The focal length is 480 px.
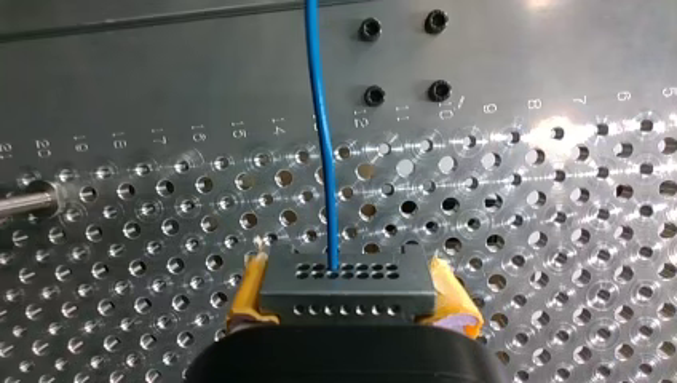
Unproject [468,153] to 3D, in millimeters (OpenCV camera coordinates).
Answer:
(61, -24, 229)

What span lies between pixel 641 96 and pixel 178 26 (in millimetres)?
217

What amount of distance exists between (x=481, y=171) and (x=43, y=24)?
222mm

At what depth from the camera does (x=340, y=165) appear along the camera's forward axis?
9.18 inches

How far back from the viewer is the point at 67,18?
231 mm

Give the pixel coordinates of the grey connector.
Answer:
(348,286)

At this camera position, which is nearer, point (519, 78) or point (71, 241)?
point (519, 78)

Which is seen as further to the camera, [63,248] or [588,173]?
[63,248]

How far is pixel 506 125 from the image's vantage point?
226mm

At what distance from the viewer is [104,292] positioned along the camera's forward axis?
9.87 inches

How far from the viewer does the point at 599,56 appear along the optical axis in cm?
21.9

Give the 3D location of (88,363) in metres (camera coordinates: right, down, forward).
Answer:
(-0.134, 0.084, 0.257)

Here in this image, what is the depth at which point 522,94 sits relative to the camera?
0.223 metres

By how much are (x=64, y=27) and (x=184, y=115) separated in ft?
0.231

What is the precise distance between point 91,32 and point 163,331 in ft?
0.500

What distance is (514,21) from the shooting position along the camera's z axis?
219 millimetres

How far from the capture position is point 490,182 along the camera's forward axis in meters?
0.230

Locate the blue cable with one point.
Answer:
[320, 120]

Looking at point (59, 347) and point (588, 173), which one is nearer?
point (588, 173)
